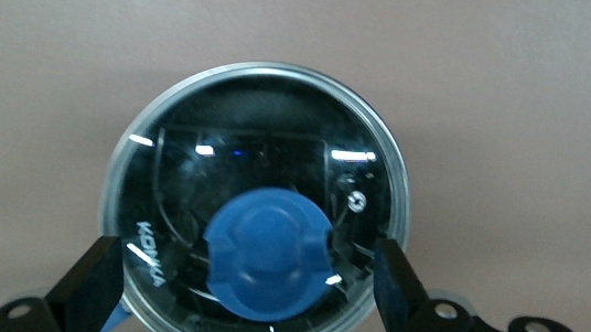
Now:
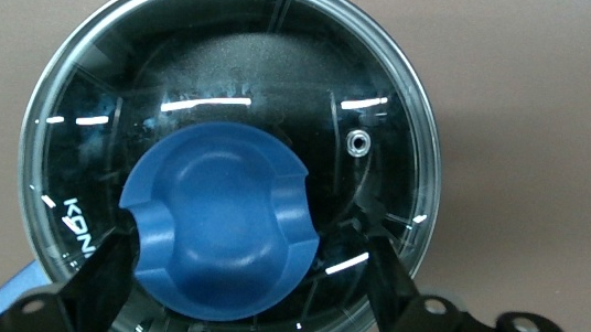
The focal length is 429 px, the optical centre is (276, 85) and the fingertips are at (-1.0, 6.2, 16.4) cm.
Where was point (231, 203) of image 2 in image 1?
[275, 243]
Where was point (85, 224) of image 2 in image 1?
[154, 242]
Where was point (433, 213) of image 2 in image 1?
[403, 242]
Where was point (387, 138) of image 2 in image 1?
[372, 191]
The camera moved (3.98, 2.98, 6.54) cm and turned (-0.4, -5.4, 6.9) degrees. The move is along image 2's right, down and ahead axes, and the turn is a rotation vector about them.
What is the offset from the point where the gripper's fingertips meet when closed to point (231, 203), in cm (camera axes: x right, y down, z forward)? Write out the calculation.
Same point in image 1: (275, 243)
Lens distortion: small
Corrected for the turn = (275, 243) rotated by (0.4, 5.4, -6.9) degrees = (334, 237)
Shift in x = 334 - 231 = 103 px
Pixels from centre = 334 - 276 = 58 px
Depth = (focal length * move right - pixels from centre * move ahead) / shift = (429 * 3.98 - 58 * 6.54) / 103 = (1707.42 - 379.32) / 103 = 1328.1 / 103 = 12.9 cm
Right of the camera = (x - centre x) * depth / focal length = (231 - 276) * 12.9 / 429 = -1.4 cm
Down from the camera = (y - centre y) * depth / focal length = (203 - 85) * 12.9 / 429 = 3.5 cm
From the fingertips = (right, down, depth) - fingertips = (-1.4, 3.5, 12.9) - (-1.0, 6.2, 16.4) = (-0.4, -2.7, -3.5) cm
Is that point where the fingertips would close? no
